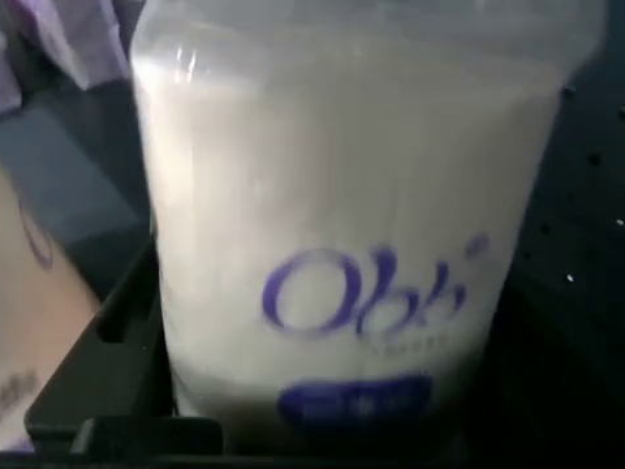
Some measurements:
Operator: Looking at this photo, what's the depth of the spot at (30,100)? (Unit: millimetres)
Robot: 398
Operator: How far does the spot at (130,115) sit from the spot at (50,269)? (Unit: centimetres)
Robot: 31.3
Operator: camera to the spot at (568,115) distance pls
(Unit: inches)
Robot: 9.6
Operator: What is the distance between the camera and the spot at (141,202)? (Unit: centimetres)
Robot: 30.9
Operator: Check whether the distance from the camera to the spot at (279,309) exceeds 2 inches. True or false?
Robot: True
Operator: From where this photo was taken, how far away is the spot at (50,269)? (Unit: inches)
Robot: 4.6
